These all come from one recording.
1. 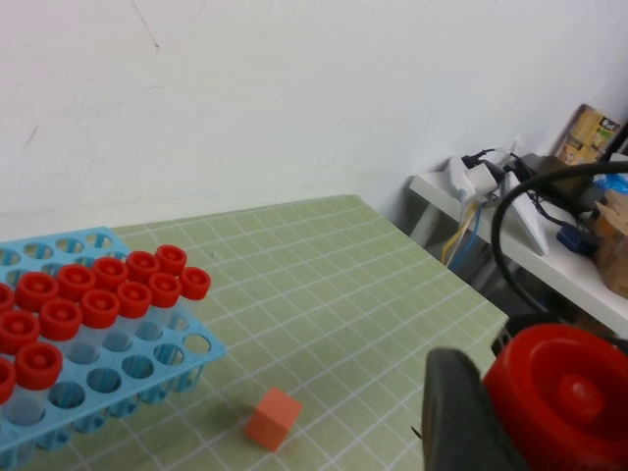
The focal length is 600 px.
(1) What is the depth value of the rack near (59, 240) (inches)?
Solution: 22.7 inches from the camera.
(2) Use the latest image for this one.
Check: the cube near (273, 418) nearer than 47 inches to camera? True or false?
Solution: true
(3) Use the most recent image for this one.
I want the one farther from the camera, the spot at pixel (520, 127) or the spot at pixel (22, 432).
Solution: The more distant is the spot at pixel (520, 127).
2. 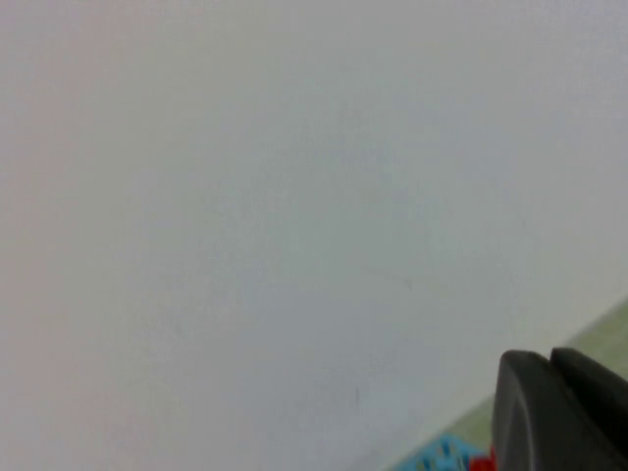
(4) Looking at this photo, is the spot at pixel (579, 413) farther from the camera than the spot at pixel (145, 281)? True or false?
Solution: false
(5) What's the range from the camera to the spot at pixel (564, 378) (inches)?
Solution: Somewhere near 3.9 inches.
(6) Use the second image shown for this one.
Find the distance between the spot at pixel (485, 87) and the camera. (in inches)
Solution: It's about 27.2 inches away.
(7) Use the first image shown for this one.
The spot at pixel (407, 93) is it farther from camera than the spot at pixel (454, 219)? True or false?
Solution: false
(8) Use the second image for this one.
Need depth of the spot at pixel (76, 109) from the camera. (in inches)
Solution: I'd estimate 18.3 inches.
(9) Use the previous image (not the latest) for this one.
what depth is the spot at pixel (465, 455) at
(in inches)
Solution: Roughly 2.9 inches from the viewpoint.
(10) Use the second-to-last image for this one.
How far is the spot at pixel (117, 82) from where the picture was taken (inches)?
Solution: I'd say 22.8 inches.
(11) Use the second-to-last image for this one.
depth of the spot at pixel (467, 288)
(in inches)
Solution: 38.8 inches, roughly.
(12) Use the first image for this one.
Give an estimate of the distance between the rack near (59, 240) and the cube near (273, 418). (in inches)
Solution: About 10.5 inches.
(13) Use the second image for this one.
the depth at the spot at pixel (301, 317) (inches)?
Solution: Maybe 24.4 inches.
